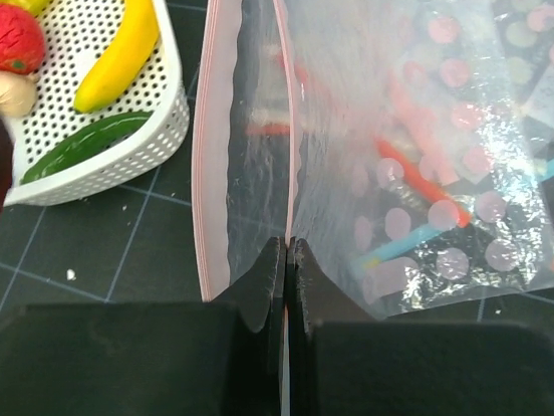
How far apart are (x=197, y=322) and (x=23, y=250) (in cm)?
43.8

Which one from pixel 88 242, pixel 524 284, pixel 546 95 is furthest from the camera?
pixel 88 242

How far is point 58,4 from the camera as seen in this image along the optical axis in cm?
46.5

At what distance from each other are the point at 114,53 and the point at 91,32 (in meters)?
0.089

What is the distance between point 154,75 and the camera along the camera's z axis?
0.417 meters

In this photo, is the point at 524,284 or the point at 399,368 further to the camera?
the point at 524,284

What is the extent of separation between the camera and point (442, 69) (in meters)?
0.347

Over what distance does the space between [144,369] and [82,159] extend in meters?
0.398

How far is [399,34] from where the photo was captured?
1.166 feet

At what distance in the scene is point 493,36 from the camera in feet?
1.158

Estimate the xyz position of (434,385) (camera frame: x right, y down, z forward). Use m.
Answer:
(0.012, 0.014, 0.030)

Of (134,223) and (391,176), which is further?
(134,223)

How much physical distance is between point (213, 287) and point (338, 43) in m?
0.263

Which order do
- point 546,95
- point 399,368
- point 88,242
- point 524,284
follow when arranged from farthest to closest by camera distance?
point 88,242, point 546,95, point 524,284, point 399,368

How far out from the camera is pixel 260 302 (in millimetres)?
85

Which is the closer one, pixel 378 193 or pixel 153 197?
pixel 378 193

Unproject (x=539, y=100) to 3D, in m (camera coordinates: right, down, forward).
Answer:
(0.235, -0.096, 0.337)

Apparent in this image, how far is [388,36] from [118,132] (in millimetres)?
272

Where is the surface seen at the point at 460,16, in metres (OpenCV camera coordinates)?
(0.174, -0.181, 0.359)

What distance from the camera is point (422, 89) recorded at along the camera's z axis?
344 millimetres

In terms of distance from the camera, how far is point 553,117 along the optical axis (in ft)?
1.090

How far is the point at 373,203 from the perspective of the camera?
326 mm

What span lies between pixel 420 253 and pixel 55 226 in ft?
1.139
